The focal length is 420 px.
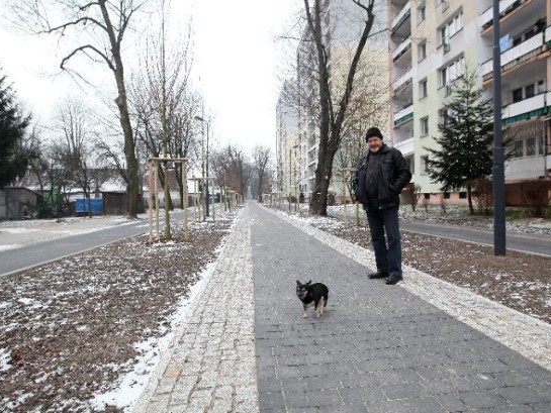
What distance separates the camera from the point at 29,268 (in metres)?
8.16

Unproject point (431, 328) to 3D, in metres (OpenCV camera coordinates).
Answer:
(1.46, 1.15, 3.87)

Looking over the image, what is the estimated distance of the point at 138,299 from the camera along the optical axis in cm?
534

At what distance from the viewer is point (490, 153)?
18.7 metres

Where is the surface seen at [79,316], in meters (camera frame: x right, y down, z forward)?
(-2.16, 1.21, 4.66)

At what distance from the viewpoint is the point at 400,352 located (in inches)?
130

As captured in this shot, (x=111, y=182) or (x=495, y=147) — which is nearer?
(x=495, y=147)

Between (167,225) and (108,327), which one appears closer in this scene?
(108,327)

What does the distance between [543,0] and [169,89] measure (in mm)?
18926

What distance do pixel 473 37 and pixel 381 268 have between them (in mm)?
24451

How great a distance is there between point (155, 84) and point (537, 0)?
19.0 metres

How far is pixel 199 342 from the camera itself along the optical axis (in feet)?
12.0

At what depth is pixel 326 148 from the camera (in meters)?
22.5

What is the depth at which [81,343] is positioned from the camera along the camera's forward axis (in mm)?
3784

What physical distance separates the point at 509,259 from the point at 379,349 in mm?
5284

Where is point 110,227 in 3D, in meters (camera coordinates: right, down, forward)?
(-8.20, 1.06, 21.01)

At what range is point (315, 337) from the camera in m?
3.76

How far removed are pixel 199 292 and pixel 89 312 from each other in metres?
1.35

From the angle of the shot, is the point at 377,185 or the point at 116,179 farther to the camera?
the point at 116,179

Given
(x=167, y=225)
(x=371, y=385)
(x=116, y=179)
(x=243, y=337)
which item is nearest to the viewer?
(x=371, y=385)

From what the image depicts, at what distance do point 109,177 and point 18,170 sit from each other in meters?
43.1

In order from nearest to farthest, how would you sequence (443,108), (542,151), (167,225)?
(167,225), (542,151), (443,108)

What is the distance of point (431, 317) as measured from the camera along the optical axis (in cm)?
420
